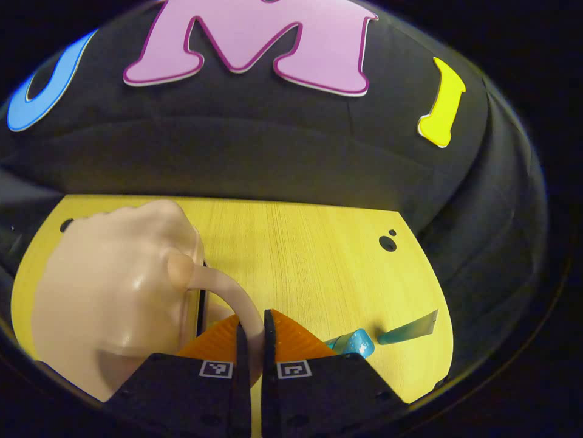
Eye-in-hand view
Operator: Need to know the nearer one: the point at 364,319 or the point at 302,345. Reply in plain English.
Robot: the point at 302,345
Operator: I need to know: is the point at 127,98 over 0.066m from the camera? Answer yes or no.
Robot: Yes.
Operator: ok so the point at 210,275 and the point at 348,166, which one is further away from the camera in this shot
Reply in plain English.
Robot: The point at 348,166 sits farther back.
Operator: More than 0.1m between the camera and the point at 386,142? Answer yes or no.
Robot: Yes.
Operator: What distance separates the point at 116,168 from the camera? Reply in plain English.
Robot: 0.268m.
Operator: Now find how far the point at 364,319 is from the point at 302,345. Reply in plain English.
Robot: Estimated: 0.285m.
